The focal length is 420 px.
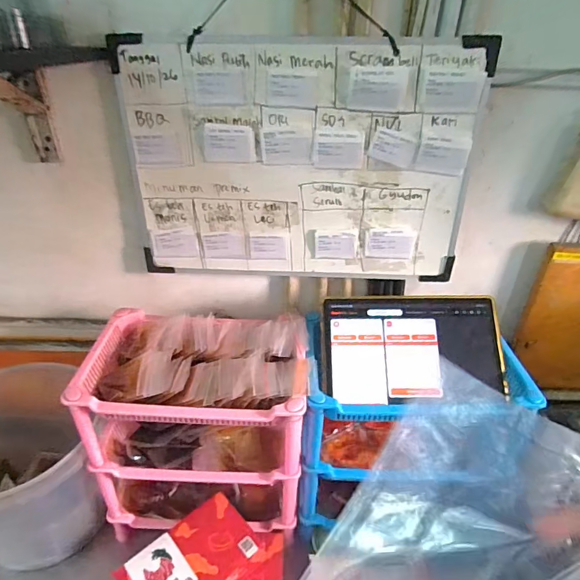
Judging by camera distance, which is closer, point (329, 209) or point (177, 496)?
point (329, 209)

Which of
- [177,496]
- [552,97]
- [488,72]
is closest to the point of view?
[488,72]

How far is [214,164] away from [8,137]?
0.29 m

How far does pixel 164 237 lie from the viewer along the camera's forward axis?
0.65 metres

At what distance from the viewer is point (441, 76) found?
0.53 metres

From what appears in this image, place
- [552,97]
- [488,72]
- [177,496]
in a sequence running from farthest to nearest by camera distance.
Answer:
1. [177,496]
2. [552,97]
3. [488,72]

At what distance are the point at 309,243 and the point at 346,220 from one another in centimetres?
6.6

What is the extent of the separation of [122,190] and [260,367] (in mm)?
342

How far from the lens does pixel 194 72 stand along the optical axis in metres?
0.54

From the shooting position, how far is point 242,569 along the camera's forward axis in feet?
1.90

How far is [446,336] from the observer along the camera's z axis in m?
0.60

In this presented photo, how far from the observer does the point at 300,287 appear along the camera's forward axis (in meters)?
0.74

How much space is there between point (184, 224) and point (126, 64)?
0.22 m

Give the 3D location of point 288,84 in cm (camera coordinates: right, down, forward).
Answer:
(-0.2, -26.9, 54.3)

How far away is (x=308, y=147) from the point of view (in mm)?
580

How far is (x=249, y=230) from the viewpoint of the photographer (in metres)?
0.65

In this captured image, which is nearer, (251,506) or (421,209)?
(421,209)

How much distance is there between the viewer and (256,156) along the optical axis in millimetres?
587

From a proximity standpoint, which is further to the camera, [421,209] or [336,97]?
[421,209]

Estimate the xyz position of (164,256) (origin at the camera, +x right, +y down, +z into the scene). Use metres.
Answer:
(-0.202, -0.053, 0.666)

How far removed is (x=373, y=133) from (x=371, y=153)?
26mm

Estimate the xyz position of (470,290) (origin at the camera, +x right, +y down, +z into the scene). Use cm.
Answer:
(31.7, 0.0, 72.7)

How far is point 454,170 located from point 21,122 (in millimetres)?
602
